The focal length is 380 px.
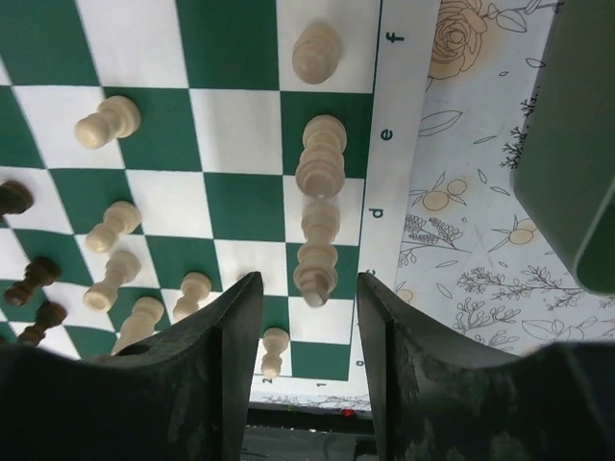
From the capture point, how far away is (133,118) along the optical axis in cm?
15.6

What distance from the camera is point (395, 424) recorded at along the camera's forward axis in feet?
0.282

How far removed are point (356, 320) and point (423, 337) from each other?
139 millimetres

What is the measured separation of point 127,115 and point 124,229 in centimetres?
5.7

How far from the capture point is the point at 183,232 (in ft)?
0.638

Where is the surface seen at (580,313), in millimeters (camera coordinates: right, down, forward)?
(149, 44, 206)

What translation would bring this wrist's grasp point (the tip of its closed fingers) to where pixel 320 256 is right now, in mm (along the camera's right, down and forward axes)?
(5, -10, 1)

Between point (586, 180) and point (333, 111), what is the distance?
9.1cm

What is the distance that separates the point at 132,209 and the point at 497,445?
0.183 m

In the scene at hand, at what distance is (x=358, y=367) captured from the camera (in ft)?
0.801

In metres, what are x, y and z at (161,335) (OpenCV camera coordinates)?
(-0.035, 0.023, 0.087)

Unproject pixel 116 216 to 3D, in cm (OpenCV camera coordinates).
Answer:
(-9.4, -0.9, 18.1)

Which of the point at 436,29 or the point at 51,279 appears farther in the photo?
the point at 51,279

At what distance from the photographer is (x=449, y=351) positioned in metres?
0.073

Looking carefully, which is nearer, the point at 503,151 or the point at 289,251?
the point at 503,151

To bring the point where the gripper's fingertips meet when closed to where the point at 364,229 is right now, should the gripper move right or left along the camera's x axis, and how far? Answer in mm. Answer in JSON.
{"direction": "right", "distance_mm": 28}

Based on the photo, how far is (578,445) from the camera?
32mm

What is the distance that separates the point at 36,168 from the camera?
7.03 inches

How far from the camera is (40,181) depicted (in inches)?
7.18

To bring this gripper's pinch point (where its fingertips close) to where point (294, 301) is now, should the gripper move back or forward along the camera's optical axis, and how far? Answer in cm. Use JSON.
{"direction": "forward", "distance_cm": 6.6}

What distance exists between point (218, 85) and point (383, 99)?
0.067 m

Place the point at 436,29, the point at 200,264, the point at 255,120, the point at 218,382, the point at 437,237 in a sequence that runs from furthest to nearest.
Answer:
the point at 200,264 > the point at 437,237 > the point at 255,120 > the point at 436,29 > the point at 218,382

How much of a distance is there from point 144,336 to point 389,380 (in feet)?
0.531

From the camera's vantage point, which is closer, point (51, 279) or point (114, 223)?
point (114, 223)

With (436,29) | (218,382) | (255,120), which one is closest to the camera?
(218,382)

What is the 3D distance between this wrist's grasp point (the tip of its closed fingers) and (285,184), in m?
0.050

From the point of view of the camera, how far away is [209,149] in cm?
16.8
